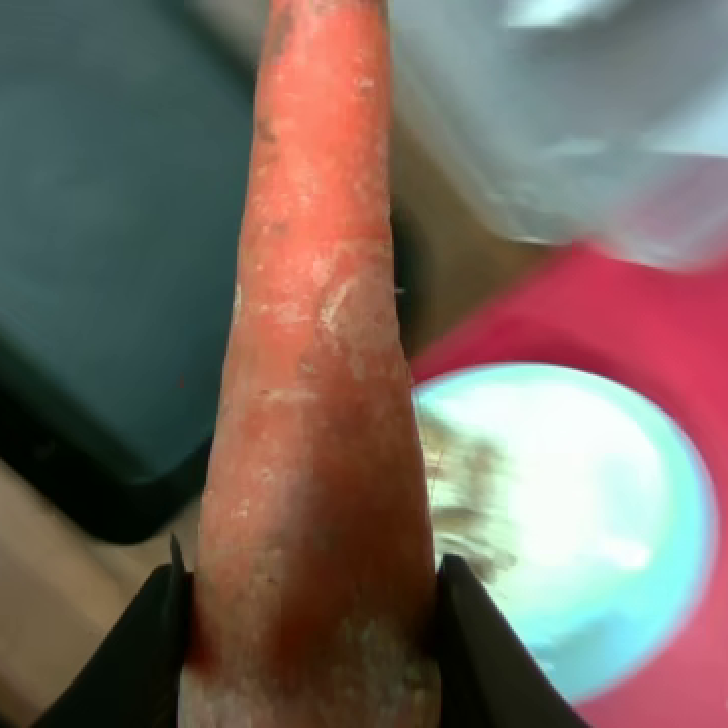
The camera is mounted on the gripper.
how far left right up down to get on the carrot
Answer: right by 0.1 cm / up by 1.4 cm
